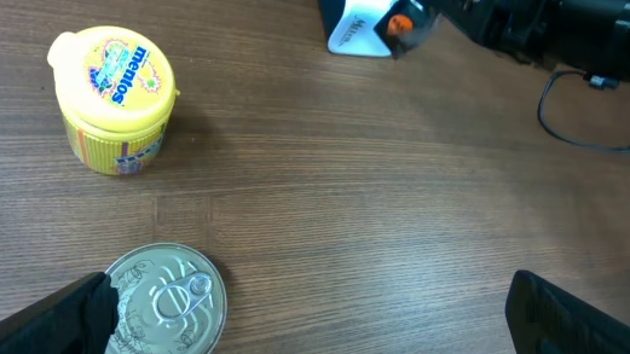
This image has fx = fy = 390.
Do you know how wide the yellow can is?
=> Approx. 5.4 cm.
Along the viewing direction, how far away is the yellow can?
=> Approx. 18.3 cm.
